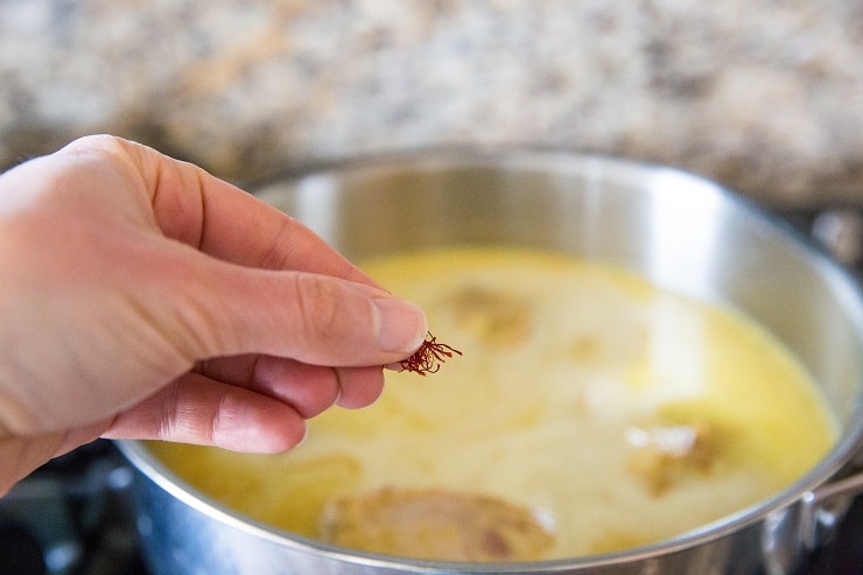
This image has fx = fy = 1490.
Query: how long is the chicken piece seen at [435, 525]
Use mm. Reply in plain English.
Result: The true length of the chicken piece seen at [435, 525], not its pixel size, is 90 millimetres.
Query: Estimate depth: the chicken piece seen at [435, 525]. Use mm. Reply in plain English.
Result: The scene depth at the chicken piece seen at [435, 525] is 584 millimetres.
